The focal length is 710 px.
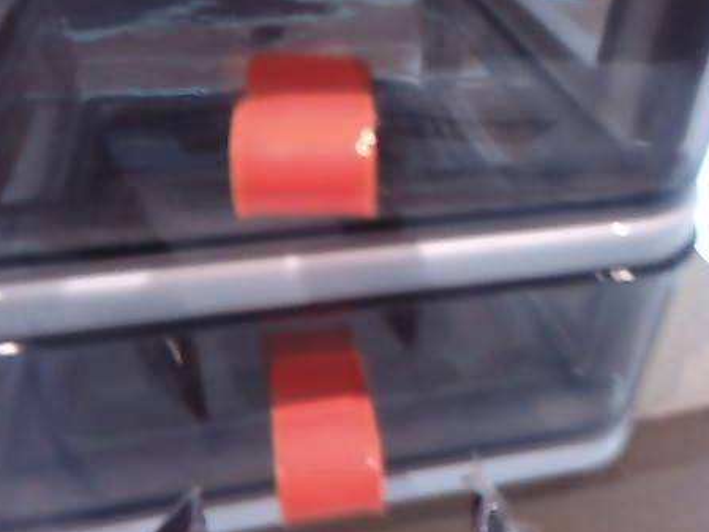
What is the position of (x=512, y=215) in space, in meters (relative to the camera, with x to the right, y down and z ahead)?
(0.028, -0.009, 0.125)

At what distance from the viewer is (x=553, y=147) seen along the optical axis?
126 millimetres

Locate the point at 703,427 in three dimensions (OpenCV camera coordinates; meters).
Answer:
(0.077, 0.035, 0.154)

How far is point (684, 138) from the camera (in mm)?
124

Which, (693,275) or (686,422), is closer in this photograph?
(686,422)

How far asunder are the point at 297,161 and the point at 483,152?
0.041m

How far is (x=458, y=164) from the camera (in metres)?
0.124

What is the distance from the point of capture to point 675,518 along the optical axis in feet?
0.572

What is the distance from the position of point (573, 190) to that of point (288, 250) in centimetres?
5.3

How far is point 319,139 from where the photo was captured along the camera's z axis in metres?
0.098

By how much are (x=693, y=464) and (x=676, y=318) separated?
0.035 metres

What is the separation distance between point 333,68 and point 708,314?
12.0cm

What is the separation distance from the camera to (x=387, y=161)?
12.2 centimetres

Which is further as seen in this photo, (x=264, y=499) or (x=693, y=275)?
(x=693, y=275)

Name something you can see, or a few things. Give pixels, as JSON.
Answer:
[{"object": "red handle", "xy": [327, 450]}]

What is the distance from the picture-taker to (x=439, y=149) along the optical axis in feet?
0.405

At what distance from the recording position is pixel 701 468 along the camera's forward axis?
0.163 meters
